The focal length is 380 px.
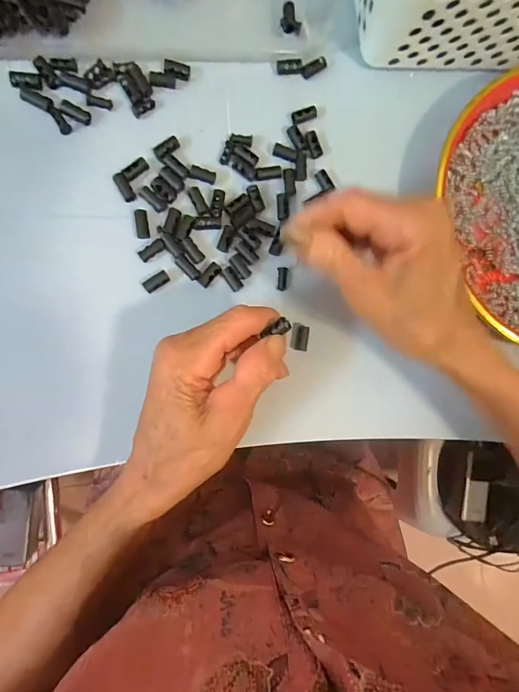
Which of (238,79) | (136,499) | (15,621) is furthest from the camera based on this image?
(238,79)

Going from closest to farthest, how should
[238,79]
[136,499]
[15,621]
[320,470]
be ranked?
1. [136,499]
2. [15,621]
3. [238,79]
4. [320,470]

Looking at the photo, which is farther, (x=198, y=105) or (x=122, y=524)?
(x=198, y=105)

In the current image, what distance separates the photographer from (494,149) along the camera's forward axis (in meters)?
0.294

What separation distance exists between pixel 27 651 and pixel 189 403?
0.193m

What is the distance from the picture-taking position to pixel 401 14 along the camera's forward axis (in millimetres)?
248

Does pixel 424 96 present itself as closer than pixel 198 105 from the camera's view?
No

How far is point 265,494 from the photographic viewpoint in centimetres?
34.3

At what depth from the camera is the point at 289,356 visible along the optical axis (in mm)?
279

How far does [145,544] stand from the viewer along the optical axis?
0.330 meters

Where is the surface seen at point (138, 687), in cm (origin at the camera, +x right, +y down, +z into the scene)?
(-5.7, 16.0, 17.8)

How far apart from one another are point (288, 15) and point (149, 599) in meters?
0.397

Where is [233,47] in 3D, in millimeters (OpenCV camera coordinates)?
(-19, -218, 278)

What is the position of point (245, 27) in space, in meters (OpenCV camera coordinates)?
(-0.010, -0.233, 0.278)

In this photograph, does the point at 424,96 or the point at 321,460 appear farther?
the point at 321,460

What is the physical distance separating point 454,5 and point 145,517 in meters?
0.354

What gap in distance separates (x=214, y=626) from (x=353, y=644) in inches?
2.98

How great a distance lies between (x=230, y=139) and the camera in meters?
0.273

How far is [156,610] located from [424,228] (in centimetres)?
24.7

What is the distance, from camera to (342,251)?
202 millimetres

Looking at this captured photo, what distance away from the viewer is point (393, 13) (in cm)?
25.1

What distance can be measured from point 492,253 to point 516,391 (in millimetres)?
136

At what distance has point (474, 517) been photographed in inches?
27.62
